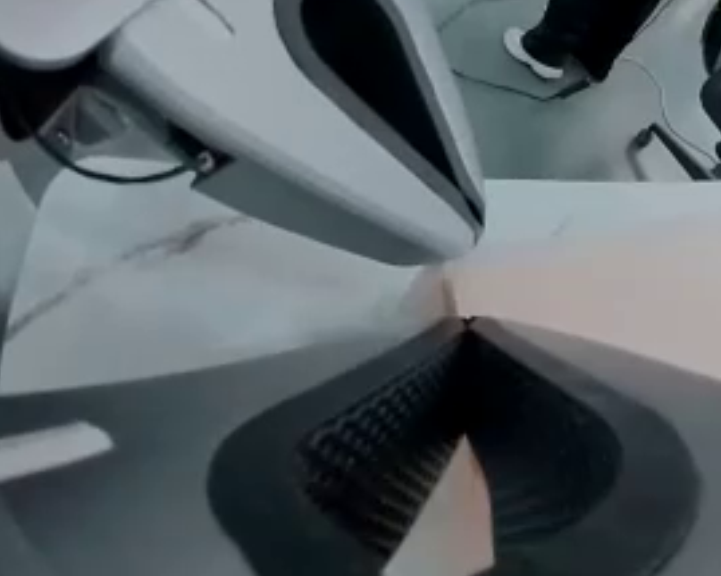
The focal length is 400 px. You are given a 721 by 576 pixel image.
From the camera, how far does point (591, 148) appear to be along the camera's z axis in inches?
44.12

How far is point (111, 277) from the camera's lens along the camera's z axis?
182 mm

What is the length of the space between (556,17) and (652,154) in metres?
0.616

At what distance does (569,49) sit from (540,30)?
0.430 feet

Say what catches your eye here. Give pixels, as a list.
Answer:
- folder [706,304]

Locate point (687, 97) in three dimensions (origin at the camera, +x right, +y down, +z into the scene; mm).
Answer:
(1390, -714, 1218)

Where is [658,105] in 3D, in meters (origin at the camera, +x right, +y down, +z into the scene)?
(1.166, -0.643, 1.190)

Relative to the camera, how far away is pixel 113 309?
0.178 metres

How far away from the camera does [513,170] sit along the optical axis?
1094mm

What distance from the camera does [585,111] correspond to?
1.164 meters

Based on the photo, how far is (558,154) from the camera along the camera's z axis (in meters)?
1.109

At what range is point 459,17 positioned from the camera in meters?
1.249

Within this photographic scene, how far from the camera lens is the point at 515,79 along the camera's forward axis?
1.185 metres
